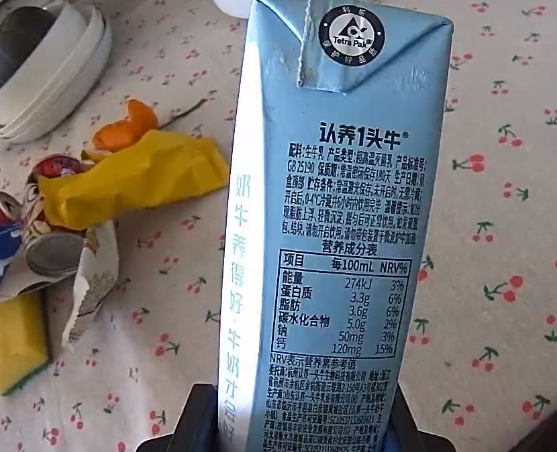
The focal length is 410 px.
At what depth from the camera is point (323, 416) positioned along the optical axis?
9.2cm

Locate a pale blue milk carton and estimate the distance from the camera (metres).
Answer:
(334, 239), 0.086 metres

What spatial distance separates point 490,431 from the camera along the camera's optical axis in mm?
156

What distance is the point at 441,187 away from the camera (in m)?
0.215

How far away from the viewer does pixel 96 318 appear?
0.266 metres

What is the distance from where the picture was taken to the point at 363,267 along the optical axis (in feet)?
0.283

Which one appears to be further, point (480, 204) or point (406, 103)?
point (480, 204)

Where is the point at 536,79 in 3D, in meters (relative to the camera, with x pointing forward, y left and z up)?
(0.222, -0.136, 0.080)

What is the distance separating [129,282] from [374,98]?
0.218 m

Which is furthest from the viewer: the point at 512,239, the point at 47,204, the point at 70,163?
the point at 70,163

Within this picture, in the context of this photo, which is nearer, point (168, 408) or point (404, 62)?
point (404, 62)

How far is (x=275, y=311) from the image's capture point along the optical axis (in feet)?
0.292

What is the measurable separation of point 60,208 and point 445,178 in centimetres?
20.8

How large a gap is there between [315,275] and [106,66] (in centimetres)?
43.9

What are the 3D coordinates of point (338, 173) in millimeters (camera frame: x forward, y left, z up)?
(83, -10, 9)

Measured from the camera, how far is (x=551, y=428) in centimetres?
15.9

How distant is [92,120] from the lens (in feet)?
1.308

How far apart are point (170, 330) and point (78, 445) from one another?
0.289 ft
